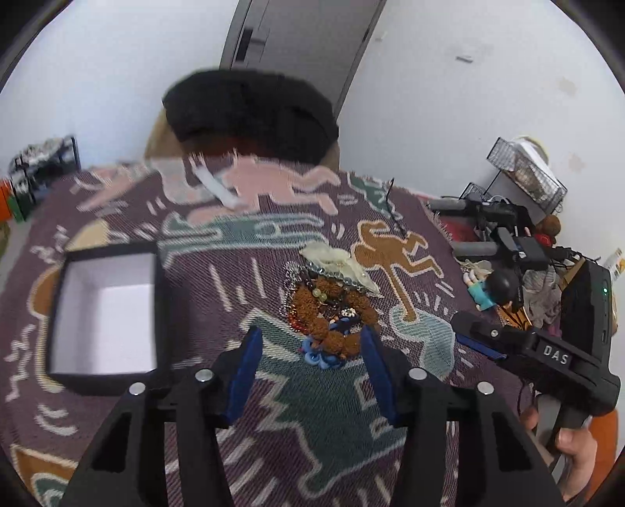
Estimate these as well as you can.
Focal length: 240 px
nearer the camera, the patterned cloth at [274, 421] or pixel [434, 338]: The patterned cloth at [274, 421]
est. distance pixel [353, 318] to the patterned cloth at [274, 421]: 123 millimeters
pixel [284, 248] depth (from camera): 298 millimeters
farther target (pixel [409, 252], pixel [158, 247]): Pixel [409, 252]
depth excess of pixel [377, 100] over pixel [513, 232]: 732 millimeters
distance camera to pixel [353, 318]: 230 millimeters
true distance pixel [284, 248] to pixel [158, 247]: 157 millimeters
